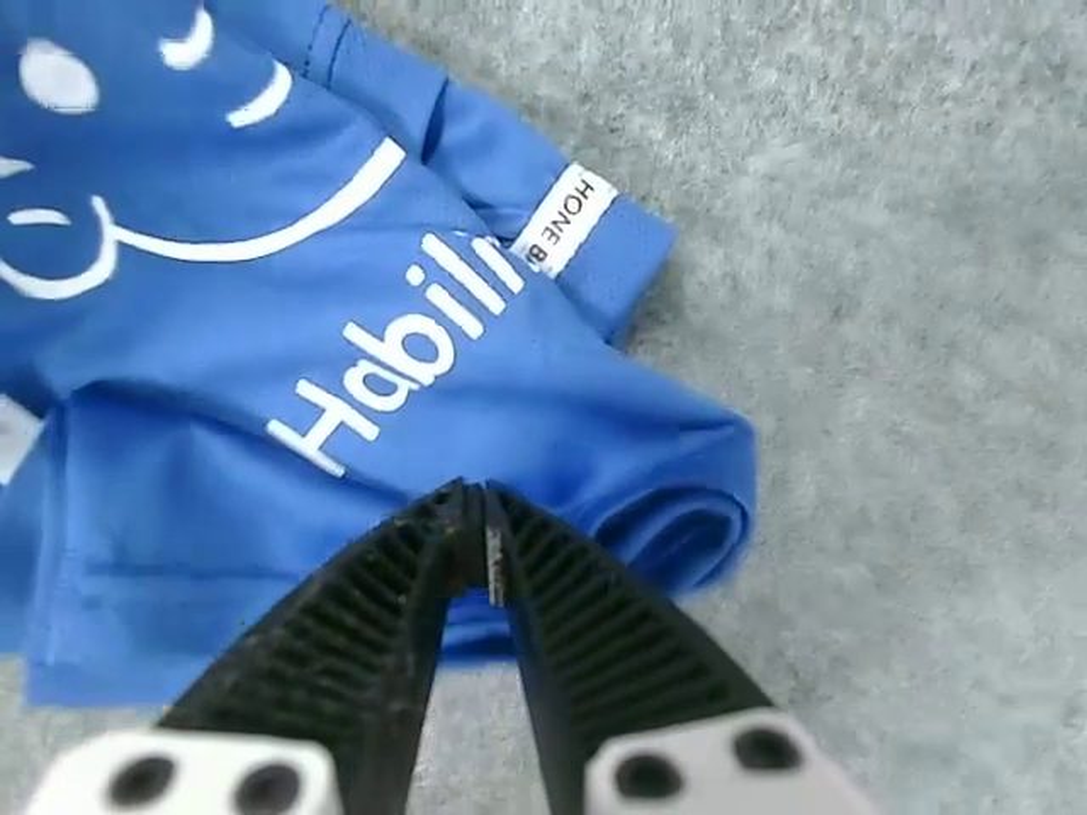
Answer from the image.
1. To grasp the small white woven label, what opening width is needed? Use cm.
1.1
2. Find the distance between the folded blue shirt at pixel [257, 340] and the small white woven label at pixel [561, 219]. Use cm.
6.2
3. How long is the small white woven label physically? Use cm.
2.1
